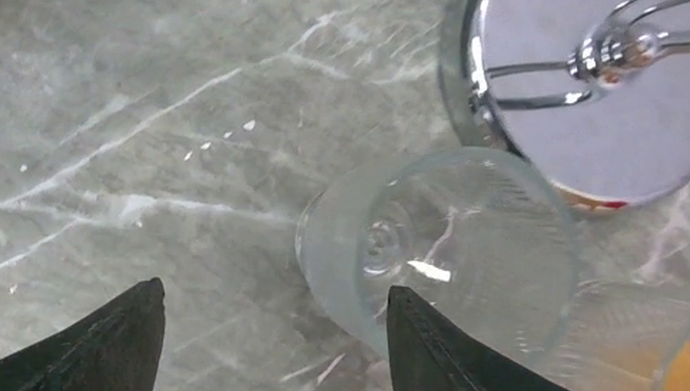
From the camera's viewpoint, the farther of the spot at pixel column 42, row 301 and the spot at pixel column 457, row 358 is the spot at pixel column 42, row 301.
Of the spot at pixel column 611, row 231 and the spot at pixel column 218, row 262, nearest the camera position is the spot at pixel column 218, row 262.
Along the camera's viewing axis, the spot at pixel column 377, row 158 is 28.5 cm out.
